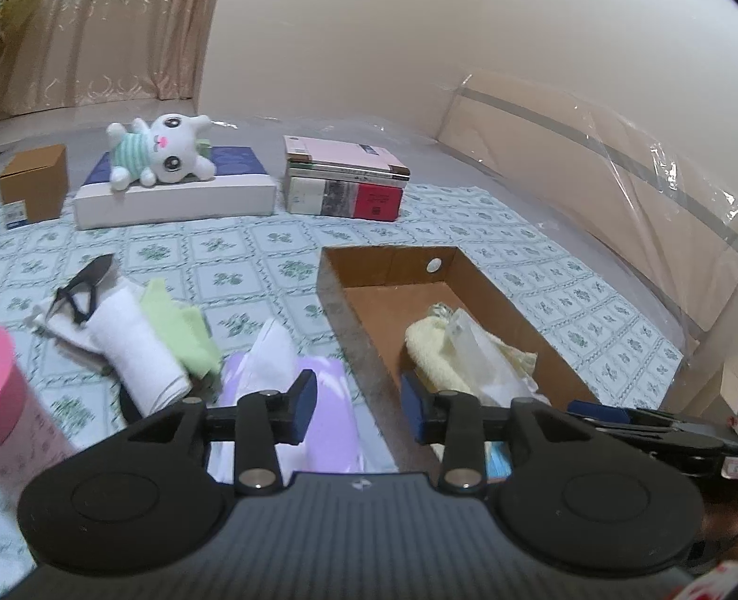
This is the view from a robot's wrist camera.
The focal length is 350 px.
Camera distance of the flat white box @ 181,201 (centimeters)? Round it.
49 centimeters
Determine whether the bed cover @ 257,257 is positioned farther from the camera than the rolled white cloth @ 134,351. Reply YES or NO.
YES
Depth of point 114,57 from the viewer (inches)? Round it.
47 inches
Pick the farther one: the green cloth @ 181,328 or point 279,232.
point 279,232
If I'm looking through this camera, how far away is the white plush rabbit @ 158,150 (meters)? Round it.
0.44 meters
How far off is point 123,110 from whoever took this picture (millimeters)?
1173 millimeters
